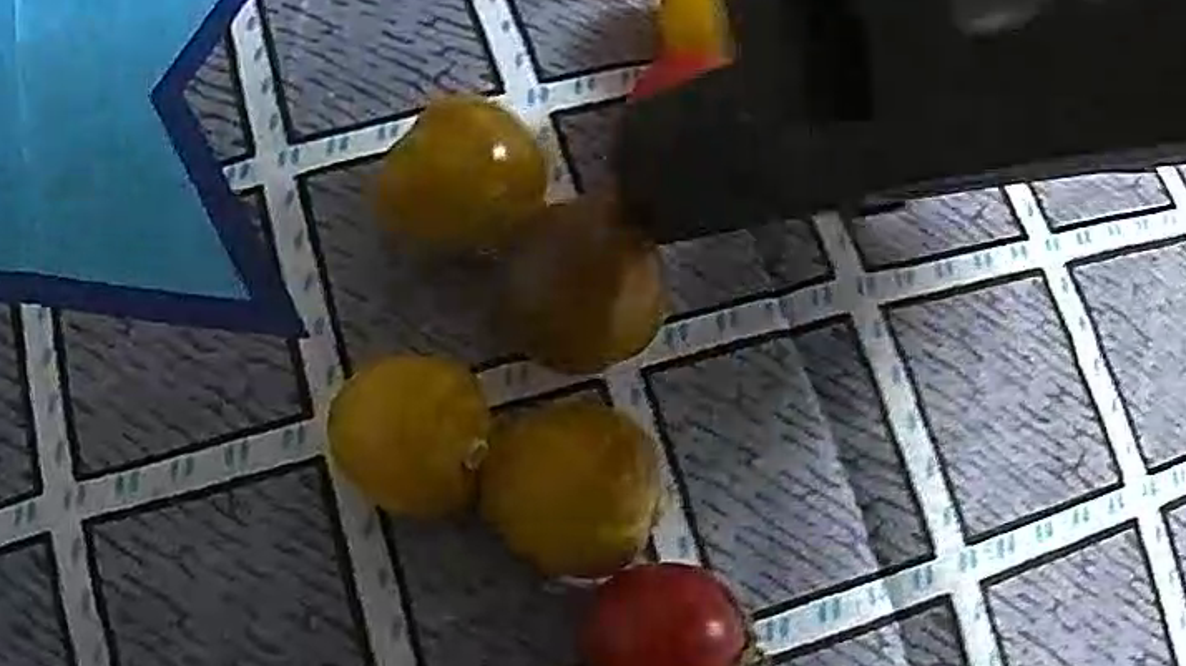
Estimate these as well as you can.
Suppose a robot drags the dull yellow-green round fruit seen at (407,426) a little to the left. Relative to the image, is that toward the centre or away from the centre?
Away from the centre.
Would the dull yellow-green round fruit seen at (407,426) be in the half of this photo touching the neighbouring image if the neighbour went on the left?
Yes.
